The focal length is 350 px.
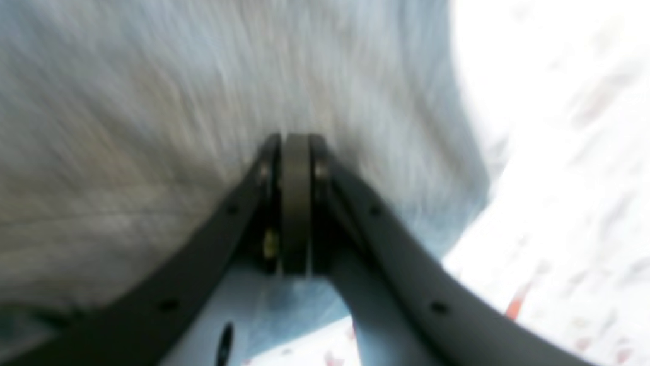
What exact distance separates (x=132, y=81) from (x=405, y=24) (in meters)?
0.10

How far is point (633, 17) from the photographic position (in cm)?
15.0

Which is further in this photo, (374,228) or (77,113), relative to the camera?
(77,113)

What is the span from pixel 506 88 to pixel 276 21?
9.6cm

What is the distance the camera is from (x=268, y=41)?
123 millimetres

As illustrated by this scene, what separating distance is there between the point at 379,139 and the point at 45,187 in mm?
124

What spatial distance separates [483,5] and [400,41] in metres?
0.04

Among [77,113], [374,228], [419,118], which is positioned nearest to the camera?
[374,228]

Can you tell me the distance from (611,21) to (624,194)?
0.257 ft

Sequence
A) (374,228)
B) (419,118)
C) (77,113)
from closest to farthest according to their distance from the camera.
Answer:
(374,228) → (77,113) → (419,118)

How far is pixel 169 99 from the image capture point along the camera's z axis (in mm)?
121

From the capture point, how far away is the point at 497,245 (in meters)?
0.17

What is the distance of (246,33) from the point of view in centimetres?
12.1

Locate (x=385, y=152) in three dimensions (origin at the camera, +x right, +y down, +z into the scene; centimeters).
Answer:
(2.4, -1.2, 14.3)

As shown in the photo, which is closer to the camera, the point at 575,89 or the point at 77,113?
the point at 77,113

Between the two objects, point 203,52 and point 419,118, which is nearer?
point 203,52

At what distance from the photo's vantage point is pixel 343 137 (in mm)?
138

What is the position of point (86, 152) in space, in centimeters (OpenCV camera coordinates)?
(-8.7, -1.1, 12.0)

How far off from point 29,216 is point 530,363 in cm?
14.8

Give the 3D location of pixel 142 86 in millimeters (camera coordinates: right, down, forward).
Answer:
(-65, -34, 118)

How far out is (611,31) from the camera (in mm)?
149

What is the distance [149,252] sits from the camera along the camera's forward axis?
13.4cm

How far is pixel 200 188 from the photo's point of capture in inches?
5.22
